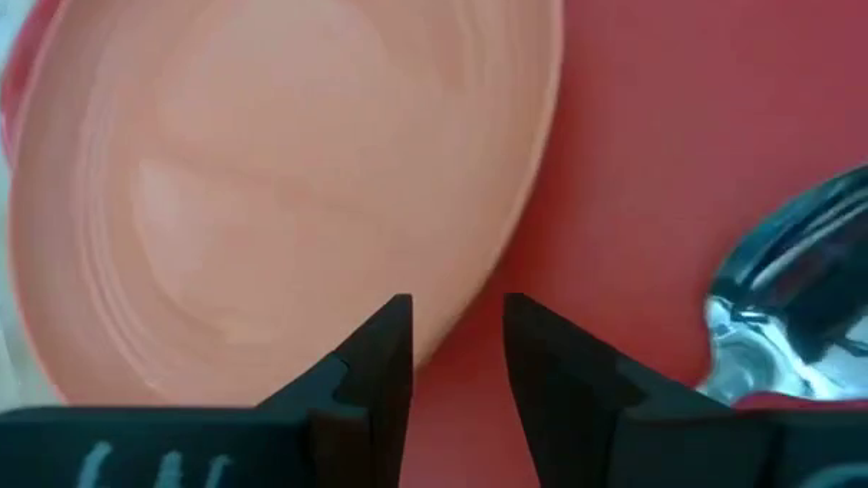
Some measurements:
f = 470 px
Where in the image do you see the spoon, and how far from the camera (in centimeters)? Write n/a for anything that's not in the picture. Answer: (791, 294), 10.8 cm
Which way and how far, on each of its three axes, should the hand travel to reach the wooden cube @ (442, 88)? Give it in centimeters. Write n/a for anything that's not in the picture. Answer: n/a
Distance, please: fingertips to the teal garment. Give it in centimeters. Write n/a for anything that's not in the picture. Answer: n/a
